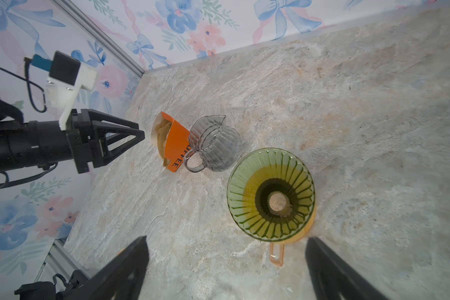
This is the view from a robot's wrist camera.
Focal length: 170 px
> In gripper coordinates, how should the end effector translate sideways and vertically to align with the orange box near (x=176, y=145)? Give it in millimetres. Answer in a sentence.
It's 121 millimetres to the left and 90 millimetres down.
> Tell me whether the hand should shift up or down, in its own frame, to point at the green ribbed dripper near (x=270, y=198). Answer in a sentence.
Shift down.
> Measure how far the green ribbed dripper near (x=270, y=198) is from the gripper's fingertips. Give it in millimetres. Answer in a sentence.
The gap is 170 millimetres.
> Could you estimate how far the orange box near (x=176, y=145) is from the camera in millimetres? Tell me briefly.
Somewhere near 416 millimetres.
